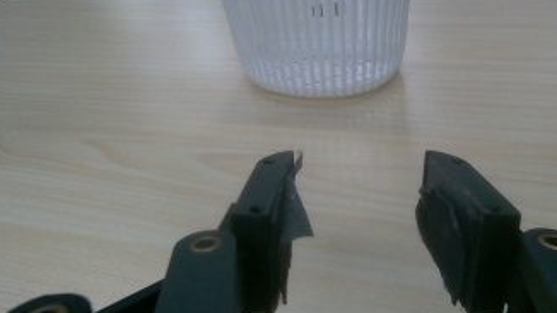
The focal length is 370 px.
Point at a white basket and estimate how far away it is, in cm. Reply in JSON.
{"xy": [316, 2], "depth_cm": 26.2}
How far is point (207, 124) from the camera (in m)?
0.29
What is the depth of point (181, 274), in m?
0.06
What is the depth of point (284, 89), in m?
0.31
